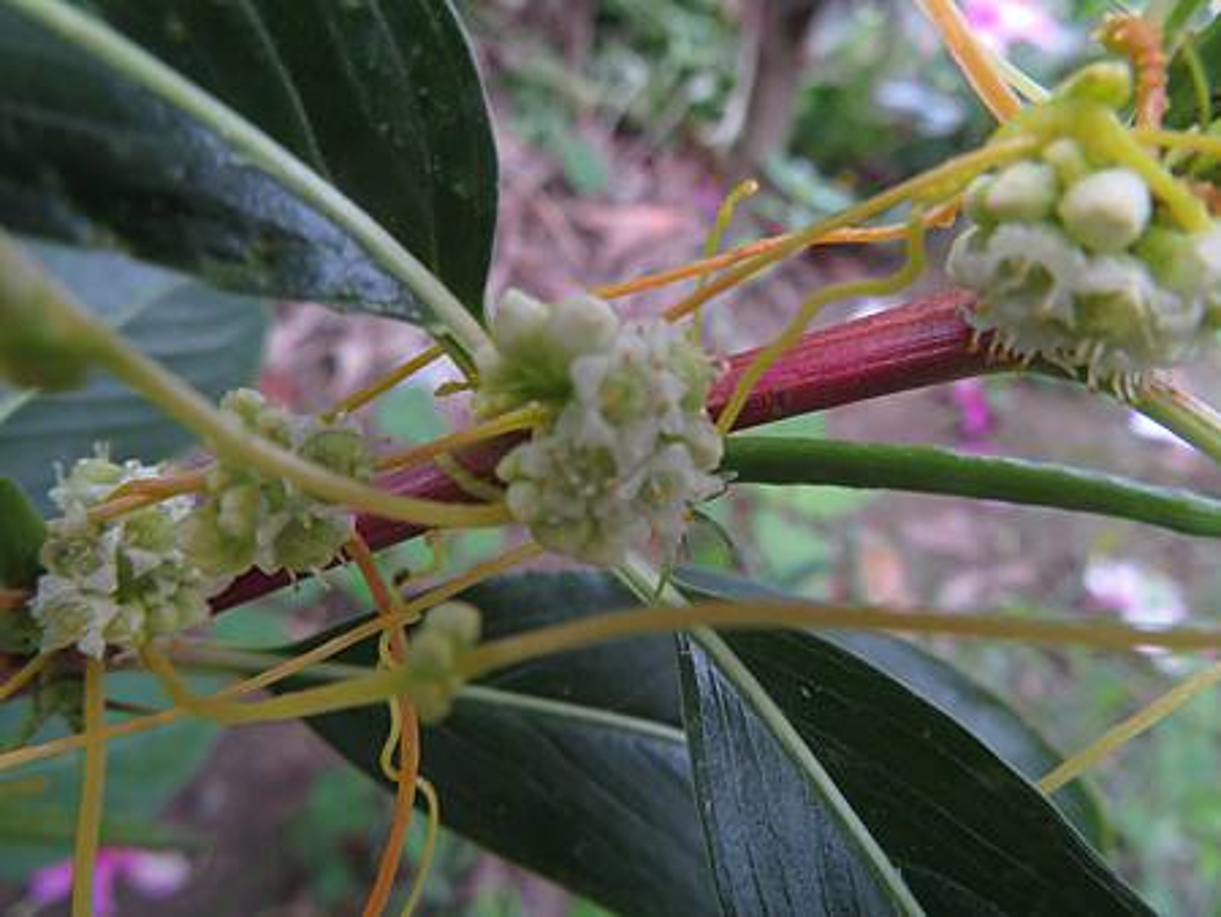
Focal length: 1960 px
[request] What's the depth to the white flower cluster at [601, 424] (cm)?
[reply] 11.9 cm
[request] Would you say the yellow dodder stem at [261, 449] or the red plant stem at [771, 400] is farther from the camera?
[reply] The red plant stem
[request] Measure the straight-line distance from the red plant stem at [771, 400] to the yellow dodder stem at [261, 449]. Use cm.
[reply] 4.0 cm
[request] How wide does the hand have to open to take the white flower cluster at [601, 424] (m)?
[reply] 0.015 m
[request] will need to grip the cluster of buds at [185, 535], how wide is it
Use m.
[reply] 0.011 m
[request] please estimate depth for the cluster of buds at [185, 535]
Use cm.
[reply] 13.0 cm
